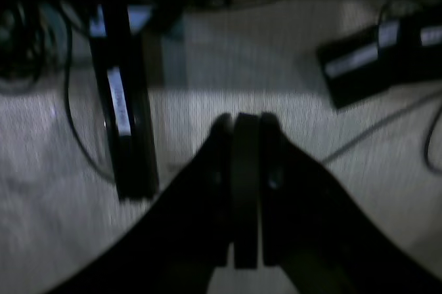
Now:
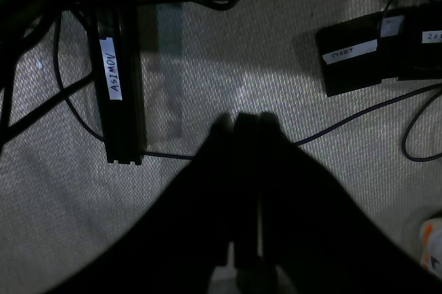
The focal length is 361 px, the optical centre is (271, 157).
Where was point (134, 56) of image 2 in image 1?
[142, 92]
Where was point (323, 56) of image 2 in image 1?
[325, 70]
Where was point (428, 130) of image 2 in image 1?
out of view
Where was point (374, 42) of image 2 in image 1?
[374, 50]
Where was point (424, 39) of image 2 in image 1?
[424, 42]
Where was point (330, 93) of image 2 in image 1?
[338, 109]
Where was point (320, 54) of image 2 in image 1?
[322, 68]
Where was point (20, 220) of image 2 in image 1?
[33, 284]
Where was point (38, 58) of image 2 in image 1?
[51, 104]
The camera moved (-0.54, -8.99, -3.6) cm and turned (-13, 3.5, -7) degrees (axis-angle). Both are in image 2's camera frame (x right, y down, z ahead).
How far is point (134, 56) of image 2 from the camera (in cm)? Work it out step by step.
Same point in image 1: (142, 92)
Lens distortion: small
With the camera's turn undone = (142, 92) rotated by (13, -3.5, 7) degrees = (121, -19)
Parallax in y = -19 − 56 = -75 px
Pixels from centre = -19 − 157 = -176 px
Depth = (focal length × move down − pixels from centre × move ahead) / parallax = (361 × (-8.99) − (-176) × (-3.6)) / (-75) = (-3245.39 − 633.6) / (-75) = -3878.99 / (-75) = 51.7 cm
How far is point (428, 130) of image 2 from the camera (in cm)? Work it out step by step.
Same point in image 1: out of view, so can't triangulate
Depth ≈ 67.1 cm
